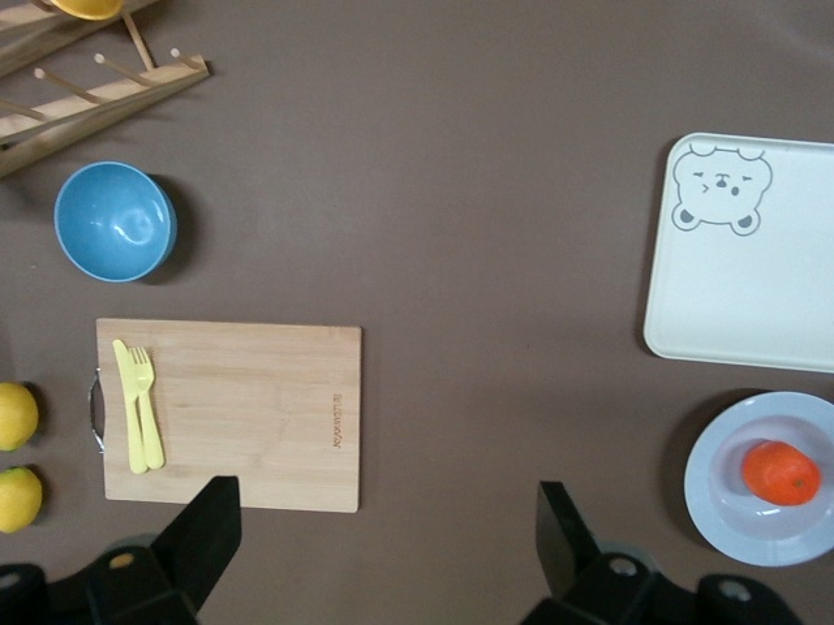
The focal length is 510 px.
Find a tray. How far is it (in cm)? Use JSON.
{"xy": [743, 267], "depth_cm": 60.2}
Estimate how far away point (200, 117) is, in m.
0.60
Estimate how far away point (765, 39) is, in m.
0.57
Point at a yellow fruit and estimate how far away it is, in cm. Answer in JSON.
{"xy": [18, 409], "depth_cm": 61.4}
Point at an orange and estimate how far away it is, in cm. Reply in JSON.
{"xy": [777, 472], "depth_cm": 57.7}
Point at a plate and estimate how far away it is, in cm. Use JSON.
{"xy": [760, 533], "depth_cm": 62.8}
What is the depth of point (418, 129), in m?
0.59
